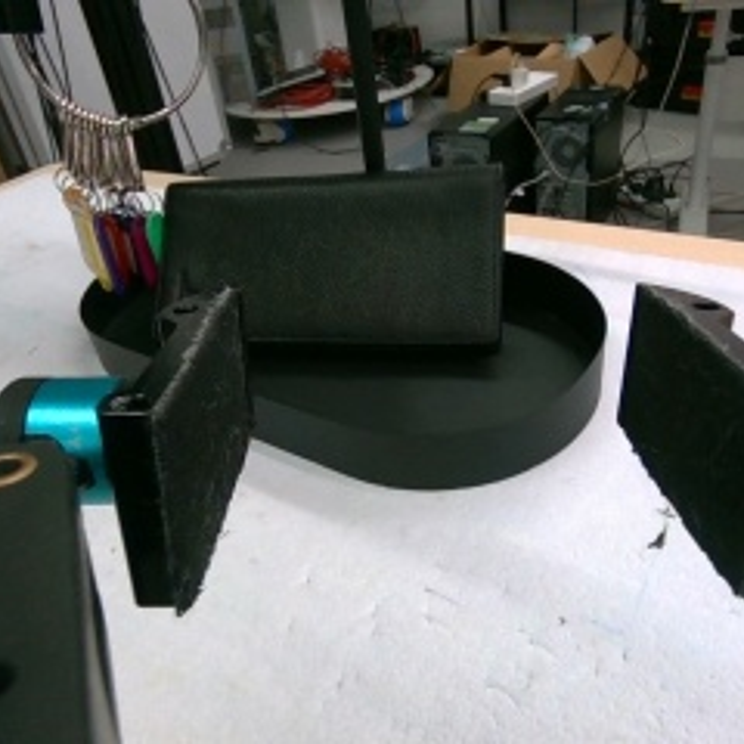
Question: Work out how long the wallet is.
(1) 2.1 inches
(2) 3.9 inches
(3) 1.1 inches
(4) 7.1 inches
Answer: (4)

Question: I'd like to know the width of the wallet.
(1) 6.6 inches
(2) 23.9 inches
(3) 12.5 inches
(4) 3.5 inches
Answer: (4)

